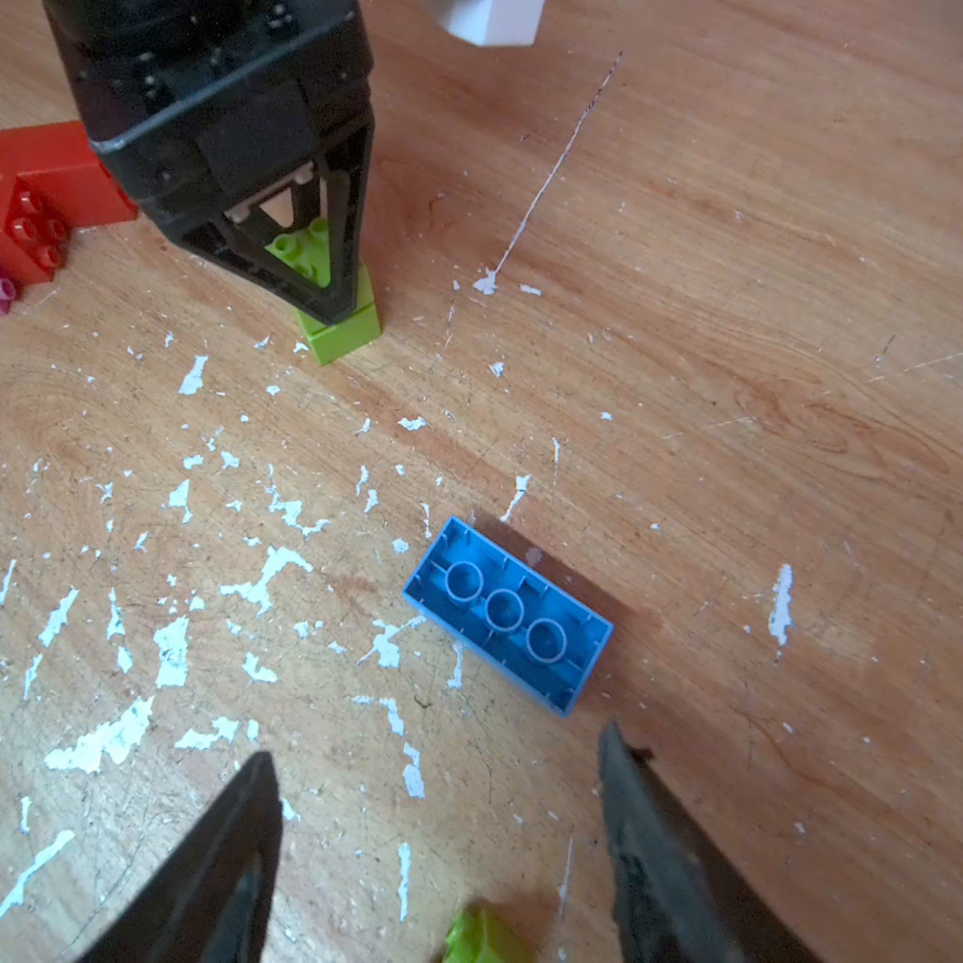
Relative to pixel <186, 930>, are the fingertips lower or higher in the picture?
higher
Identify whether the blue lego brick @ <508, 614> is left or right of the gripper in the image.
right
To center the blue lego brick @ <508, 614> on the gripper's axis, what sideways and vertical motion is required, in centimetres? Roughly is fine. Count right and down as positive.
[2, 4]
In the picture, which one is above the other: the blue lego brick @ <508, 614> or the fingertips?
the blue lego brick @ <508, 614>
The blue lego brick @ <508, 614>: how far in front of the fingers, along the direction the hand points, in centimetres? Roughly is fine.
9
